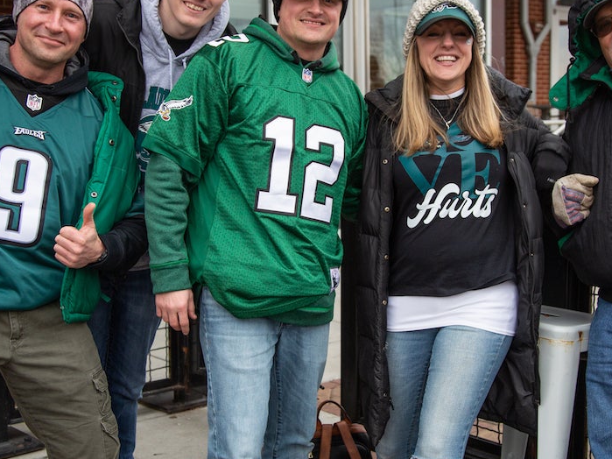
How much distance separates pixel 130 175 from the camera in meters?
2.71

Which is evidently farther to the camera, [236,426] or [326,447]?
[326,447]

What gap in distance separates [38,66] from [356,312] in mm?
1227

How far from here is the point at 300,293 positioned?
98.5 inches

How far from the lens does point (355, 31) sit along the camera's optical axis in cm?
900

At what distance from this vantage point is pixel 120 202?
105 inches

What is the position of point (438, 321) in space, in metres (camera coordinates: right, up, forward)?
(0.40, -0.28, 2.65)

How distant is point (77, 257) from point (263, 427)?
0.72 meters

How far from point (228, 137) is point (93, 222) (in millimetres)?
463

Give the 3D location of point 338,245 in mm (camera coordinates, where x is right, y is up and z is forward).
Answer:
(100, -50, 2697)

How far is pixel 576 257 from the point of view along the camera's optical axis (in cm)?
259

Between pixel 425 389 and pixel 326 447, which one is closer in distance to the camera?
pixel 425 389

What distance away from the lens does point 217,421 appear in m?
2.52

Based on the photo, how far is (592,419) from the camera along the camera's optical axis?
264 cm

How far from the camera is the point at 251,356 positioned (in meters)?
2.51

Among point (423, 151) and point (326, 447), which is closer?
point (423, 151)

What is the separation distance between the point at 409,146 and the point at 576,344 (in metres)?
0.83

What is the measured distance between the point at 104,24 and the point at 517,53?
1117cm

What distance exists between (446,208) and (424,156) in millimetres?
170

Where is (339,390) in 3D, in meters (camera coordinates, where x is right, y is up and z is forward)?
(0.20, -0.95, 5.16)

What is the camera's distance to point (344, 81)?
8.87ft
